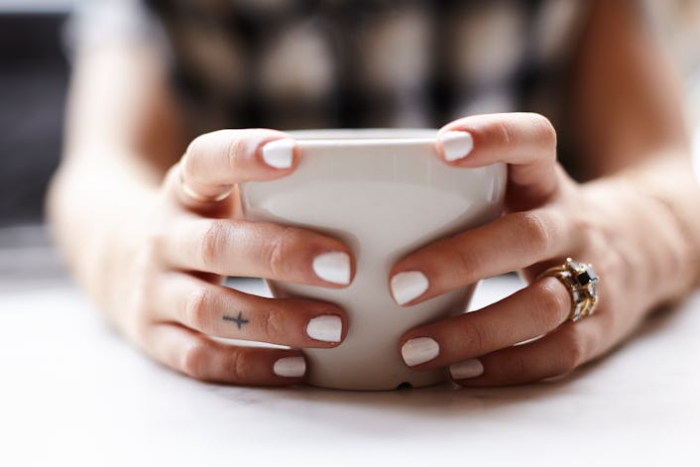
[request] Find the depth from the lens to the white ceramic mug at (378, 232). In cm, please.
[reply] It's 37.4 cm away.
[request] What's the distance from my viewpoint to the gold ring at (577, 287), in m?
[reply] Its depth is about 0.421 m.
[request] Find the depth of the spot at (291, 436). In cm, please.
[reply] 36.6 cm.
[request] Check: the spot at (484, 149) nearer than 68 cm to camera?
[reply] yes
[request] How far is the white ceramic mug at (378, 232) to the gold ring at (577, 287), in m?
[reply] Roughly 0.091 m.
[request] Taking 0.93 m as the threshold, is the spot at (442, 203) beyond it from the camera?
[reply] no
